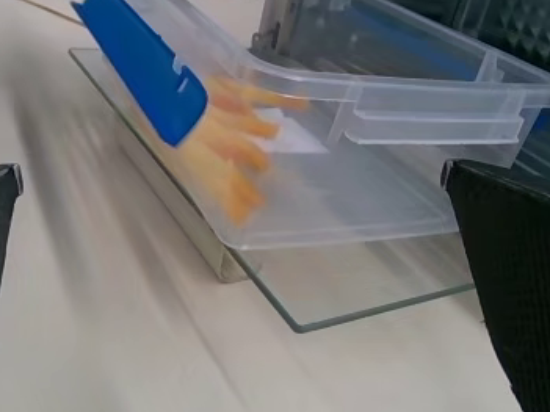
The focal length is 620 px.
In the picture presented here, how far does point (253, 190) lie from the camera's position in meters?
0.218

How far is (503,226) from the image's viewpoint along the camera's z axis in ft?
0.291

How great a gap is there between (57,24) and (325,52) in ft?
0.826

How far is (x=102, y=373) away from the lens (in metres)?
0.199

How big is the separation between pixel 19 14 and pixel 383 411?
0.444 metres

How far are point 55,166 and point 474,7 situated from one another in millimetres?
372

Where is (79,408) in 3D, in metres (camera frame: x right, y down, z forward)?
(-0.059, 0.061, 0.186)

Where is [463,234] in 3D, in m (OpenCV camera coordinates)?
(0.029, 0.004, 0.102)

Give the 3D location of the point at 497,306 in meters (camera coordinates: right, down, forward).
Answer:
(0.030, 0.014, 0.090)

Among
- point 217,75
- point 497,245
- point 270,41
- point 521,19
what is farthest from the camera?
point 521,19

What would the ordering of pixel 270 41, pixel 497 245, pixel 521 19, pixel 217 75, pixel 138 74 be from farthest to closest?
pixel 521 19 → pixel 270 41 → pixel 138 74 → pixel 217 75 → pixel 497 245

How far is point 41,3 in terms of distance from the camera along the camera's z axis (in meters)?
0.521

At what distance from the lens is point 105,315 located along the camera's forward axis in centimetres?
22.2

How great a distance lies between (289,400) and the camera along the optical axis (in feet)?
0.679

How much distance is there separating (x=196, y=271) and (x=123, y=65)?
3.73 inches

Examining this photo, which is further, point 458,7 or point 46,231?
point 458,7

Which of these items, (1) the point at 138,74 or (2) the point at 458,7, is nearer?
(1) the point at 138,74

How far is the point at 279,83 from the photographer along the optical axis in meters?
0.180

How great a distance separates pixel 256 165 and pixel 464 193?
0.386ft

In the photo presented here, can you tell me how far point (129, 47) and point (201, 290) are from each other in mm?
107

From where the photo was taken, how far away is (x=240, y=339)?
0.226m

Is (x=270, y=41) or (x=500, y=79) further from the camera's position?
(x=270, y=41)

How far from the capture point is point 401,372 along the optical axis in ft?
0.748
